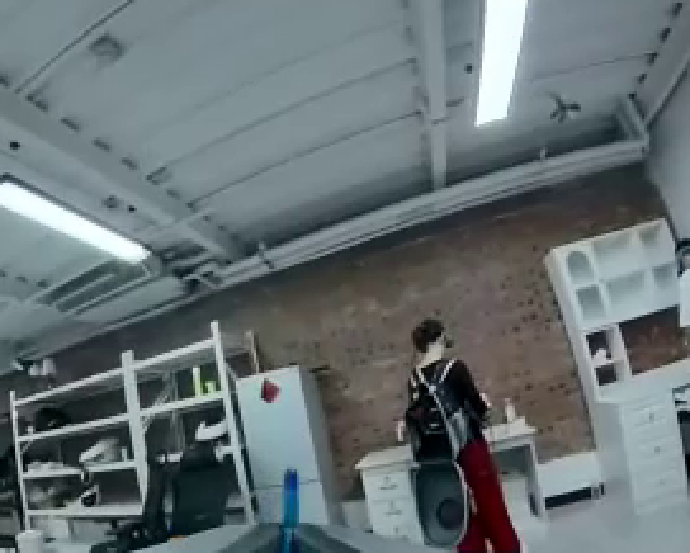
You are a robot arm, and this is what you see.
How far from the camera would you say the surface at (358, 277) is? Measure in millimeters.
Close to 3490 mm.
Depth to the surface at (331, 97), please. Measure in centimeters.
231.1 cm.
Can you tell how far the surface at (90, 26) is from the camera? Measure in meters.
The surface at (90, 26) sits about 1.391 m away.
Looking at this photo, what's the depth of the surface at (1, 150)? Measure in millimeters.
I'd say 1735 mm.
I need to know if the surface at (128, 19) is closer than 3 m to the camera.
yes
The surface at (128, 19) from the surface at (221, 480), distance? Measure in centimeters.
Around 283.0 cm, point to point.
